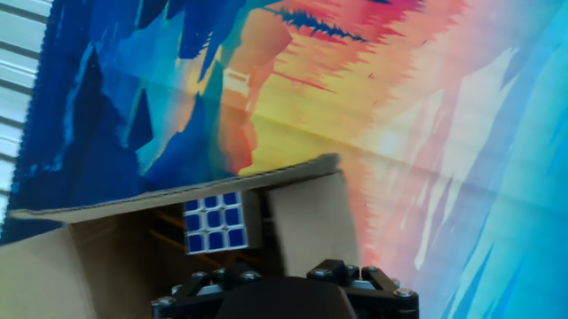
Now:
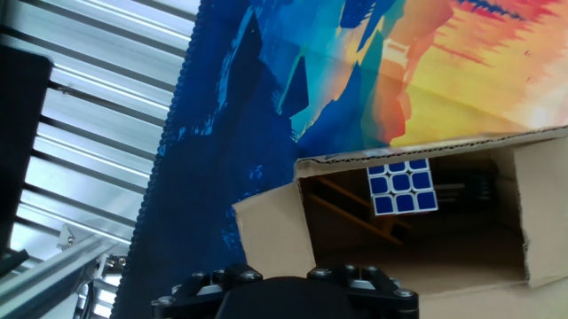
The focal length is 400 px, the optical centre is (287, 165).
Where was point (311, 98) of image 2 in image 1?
[156, 130]
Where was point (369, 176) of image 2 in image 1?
[186, 213]
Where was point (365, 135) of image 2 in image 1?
[213, 166]
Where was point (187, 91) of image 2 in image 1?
[35, 128]
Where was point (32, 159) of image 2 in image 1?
out of view
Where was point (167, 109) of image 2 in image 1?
[17, 146]
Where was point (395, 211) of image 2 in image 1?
[207, 249]
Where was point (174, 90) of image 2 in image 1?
[23, 128]
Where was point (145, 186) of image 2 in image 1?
[2, 223]
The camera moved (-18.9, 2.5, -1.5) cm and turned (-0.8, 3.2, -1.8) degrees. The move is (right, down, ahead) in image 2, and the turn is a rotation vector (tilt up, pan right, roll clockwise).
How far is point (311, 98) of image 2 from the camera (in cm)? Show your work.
Match in image 1: (156, 130)
Lens distortion: small
Corrected for the turn = (156, 130) rotated by (0.8, -3.2, 1.8) degrees = (132, 119)
Shift in x = 132 - 311 = -179 px
Pixels from centre = 132 - 287 = -155 px
Depth = (focal length * move right - pixels from centre * move ahead) / shift = (400 * (-18.9) - (-155) * (-1.5)) / (-179) = (-7560 - 232.5) / (-179) = -7792.5 / (-179) = 43.5 cm
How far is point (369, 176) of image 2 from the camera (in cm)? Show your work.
Match in image 1: (186, 213)
Lens distortion: small
Corrected for the turn = (186, 213) rotated by (0.8, -3.2, 1.8) degrees = (161, 204)
Shift in x = 161 - 369 = -208 px
Pixels from centre = 161 - 287 = -126 px
Depth = (focal length * move right - pixels from centre * move ahead) / shift = (400 * (-18.9) - (-126) * (-1.5)) / (-208) = (-7560 - 189) / (-208) = -7749 / (-208) = 37.3 cm
